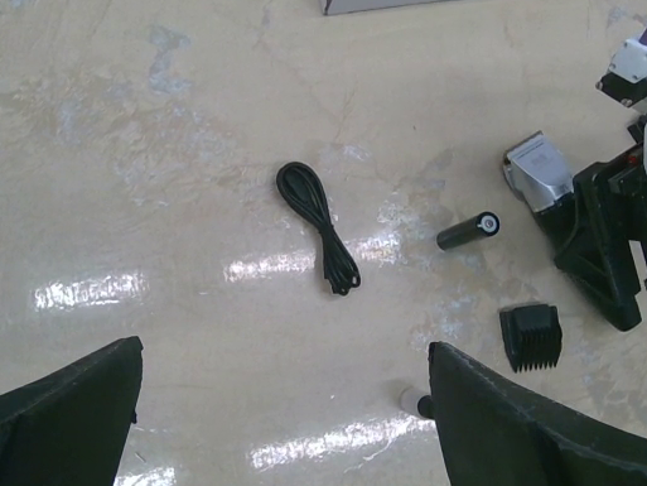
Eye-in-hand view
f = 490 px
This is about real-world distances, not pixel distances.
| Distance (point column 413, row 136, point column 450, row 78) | 0.067 m |
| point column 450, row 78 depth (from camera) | 0.441 m |
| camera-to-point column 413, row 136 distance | 0.424 m |
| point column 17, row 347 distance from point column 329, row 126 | 0.287 m |
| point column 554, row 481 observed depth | 0.073 m |
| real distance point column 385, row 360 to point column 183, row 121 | 0.245 m |
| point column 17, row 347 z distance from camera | 0.332 m |
